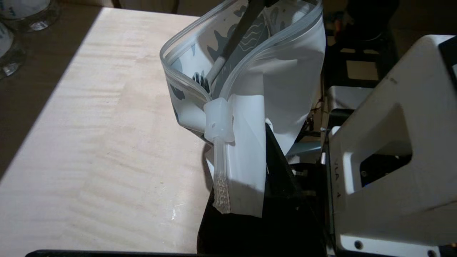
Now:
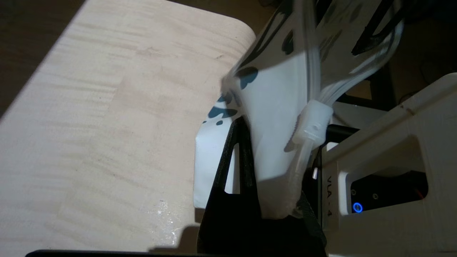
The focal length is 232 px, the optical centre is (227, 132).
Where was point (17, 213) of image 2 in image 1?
[47, 199]
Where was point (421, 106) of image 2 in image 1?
[401, 74]
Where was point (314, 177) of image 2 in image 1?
[322, 163]
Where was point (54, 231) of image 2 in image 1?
[75, 212]
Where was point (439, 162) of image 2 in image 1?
[418, 123]
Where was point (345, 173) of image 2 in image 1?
[349, 154]
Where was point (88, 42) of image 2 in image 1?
[96, 58]
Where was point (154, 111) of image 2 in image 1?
[153, 108]
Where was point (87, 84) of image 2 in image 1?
[97, 92]
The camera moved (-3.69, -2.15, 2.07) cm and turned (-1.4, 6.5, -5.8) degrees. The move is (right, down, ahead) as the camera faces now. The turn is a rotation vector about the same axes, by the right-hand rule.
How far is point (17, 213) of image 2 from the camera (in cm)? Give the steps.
Match in image 1: (47, 199)
Lens distortion: small
Corrected for the turn = (47, 199) rotated by (1.4, -6.5, 5.8) degrees = (-5, 178)
Shift in y = 178 - 213 = -35 px
Pixels from centre = 178 - 132 = 46 px
Depth = (focal length · move down - pixels from centre · move ahead) / shift = (232 · (-2.15) - 46 · 2.07) / (-35) = (-498.8 - 95.22) / (-35) = -594.02 / (-35) = 17.0 cm
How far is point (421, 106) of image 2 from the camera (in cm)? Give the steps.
Match in image 1: (401, 74)
Lens distortion: small
Corrected for the turn = (401, 74) rotated by (1.4, -6.5, 5.8) degrees = (368, 88)
Shift in x = 368 - 421 = -53 px
Pixels from centre = 368 - 227 = 141 px
Depth = (focal length · move right - pixels from centre · move ahead) / shift = (232 · (-3.69) - 141 · 2.07) / (-53) = (-856.08 - 291.87) / (-53) = -1147.95 / (-53) = 21.7 cm
